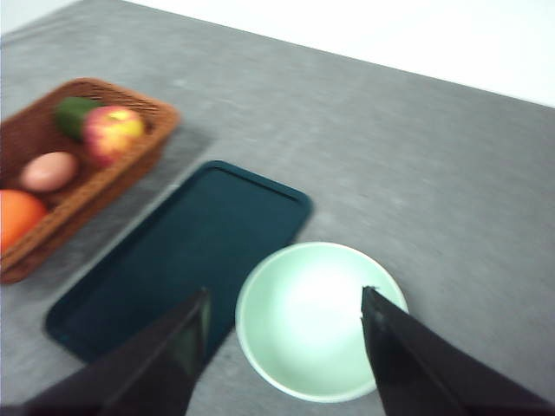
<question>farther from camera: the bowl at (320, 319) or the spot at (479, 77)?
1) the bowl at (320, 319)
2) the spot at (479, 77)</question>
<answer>2) the spot at (479, 77)</answer>
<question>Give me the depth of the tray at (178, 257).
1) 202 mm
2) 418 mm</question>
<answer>2) 418 mm</answer>
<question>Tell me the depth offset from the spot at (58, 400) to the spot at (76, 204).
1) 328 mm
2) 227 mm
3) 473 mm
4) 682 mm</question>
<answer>1) 328 mm</answer>
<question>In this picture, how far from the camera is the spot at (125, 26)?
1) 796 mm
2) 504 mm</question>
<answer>1) 796 mm</answer>
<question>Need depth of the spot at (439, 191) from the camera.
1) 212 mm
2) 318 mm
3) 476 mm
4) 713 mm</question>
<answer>3) 476 mm</answer>
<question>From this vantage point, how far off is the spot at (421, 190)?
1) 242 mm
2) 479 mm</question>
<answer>2) 479 mm</answer>
